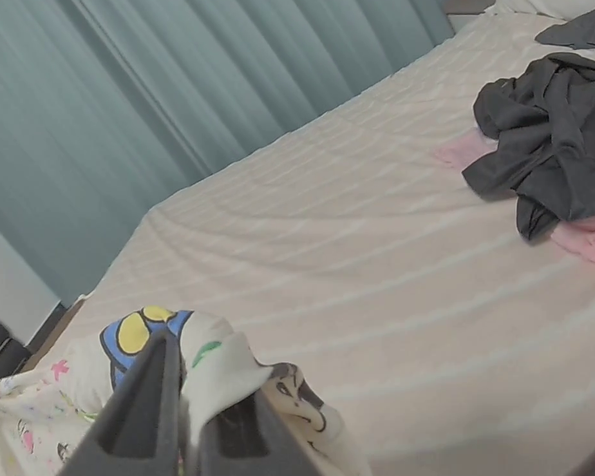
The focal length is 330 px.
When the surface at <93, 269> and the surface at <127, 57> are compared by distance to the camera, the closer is the surface at <127, 57>.
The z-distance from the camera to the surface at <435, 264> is 499 millimeters.
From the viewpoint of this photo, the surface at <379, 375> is 417 millimeters away.
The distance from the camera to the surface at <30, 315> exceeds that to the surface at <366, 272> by 1322 millimeters.
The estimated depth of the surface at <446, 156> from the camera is 645 millimeters.
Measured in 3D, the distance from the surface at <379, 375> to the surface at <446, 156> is 427 millimeters.
